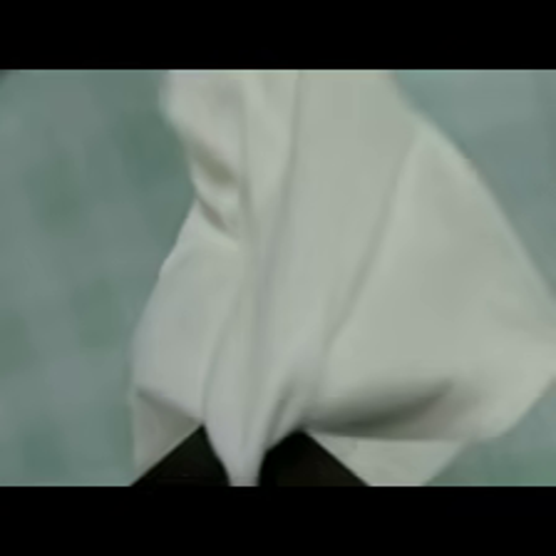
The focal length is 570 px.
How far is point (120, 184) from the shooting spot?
35.3 centimetres

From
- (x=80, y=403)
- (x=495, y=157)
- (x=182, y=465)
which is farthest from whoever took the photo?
(x=80, y=403)

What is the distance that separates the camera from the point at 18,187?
1.226ft

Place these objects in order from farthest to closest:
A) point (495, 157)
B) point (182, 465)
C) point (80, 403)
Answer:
point (80, 403) > point (495, 157) > point (182, 465)

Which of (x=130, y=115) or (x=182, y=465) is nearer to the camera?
(x=182, y=465)

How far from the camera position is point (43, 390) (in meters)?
0.395

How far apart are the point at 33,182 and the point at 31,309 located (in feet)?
0.279

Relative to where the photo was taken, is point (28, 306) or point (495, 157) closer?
point (495, 157)

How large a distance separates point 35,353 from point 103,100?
0.573 feet

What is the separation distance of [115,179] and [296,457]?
0.256 metres

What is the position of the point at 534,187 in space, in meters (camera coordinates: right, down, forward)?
(0.150, -0.063, 0.292)

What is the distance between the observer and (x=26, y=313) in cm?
39.1

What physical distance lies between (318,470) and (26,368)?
30.9 cm

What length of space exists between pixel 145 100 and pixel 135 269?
103 millimetres

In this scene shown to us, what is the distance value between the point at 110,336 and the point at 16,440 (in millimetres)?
111

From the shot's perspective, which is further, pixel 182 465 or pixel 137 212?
pixel 137 212

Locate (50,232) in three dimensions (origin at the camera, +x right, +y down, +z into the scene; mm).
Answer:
(-125, -51, 374)

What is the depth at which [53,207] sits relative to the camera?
14.54 inches

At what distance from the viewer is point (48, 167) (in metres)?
0.365

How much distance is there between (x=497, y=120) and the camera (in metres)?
0.292

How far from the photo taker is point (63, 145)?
1.186 ft

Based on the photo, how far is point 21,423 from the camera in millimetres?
404

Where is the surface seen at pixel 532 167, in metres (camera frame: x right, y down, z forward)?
(0.148, -0.072, 0.290)
